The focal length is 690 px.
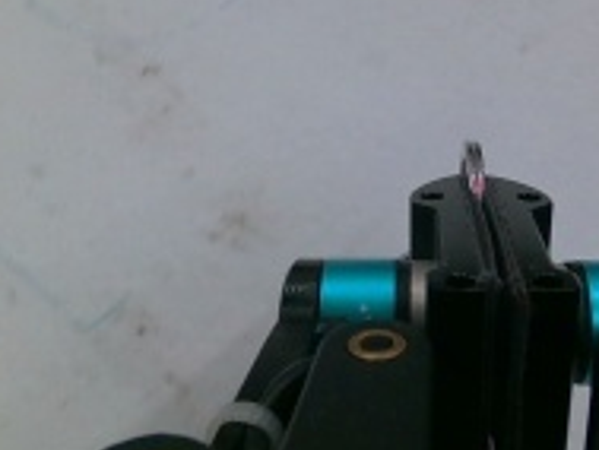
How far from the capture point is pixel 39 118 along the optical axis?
200 mm

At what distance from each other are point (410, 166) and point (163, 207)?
6.7 cm

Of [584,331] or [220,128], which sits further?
[220,128]

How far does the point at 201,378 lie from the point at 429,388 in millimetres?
110

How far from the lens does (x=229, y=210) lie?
18.6 centimetres

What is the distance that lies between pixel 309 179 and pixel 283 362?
11.4 cm

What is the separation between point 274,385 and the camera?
0.075m

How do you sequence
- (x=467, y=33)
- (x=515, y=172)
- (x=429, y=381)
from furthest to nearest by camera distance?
(x=467, y=33) > (x=515, y=172) > (x=429, y=381)

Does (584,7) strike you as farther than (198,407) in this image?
Yes

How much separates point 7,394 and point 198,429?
0.142 ft

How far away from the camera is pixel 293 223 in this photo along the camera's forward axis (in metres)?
0.184

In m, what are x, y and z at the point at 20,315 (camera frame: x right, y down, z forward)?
(-0.065, 0.021, 0.176)

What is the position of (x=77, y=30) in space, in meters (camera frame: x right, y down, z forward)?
(-0.064, -0.058, 0.213)

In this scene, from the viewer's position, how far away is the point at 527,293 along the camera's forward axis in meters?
0.076

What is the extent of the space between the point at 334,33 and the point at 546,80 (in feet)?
0.221

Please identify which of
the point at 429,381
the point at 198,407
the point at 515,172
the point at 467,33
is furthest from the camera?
the point at 467,33

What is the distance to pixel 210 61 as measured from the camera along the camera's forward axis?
0.207m

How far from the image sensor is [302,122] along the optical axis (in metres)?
0.198

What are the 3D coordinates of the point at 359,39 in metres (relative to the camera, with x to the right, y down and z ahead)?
(0.019, -0.057, 0.210)

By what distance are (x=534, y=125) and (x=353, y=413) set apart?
0.511ft

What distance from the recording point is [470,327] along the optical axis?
0.257ft

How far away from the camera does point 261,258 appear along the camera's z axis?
0.593ft
